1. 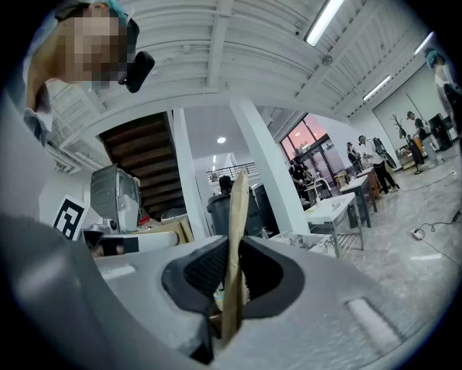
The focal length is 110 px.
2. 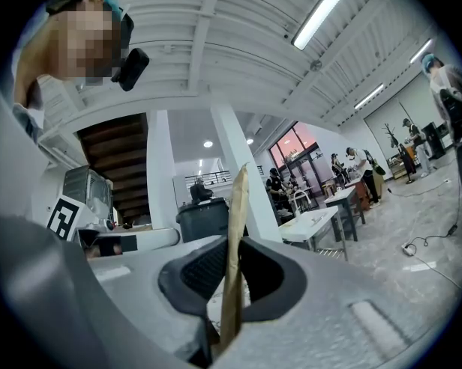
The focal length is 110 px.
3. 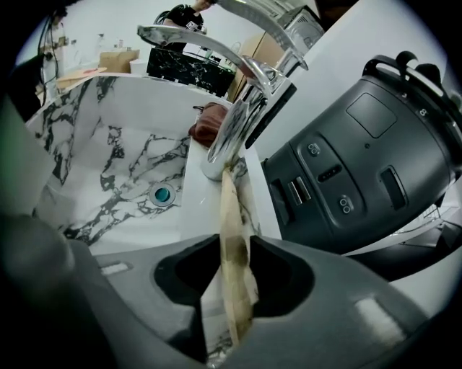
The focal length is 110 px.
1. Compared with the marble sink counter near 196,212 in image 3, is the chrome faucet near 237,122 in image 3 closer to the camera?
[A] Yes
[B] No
[A] Yes
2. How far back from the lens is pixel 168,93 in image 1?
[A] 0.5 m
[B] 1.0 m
[B] 1.0 m
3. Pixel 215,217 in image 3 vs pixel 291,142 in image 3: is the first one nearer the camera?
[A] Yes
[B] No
[A] Yes
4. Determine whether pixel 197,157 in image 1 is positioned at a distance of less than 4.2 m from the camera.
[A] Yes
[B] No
[B] No
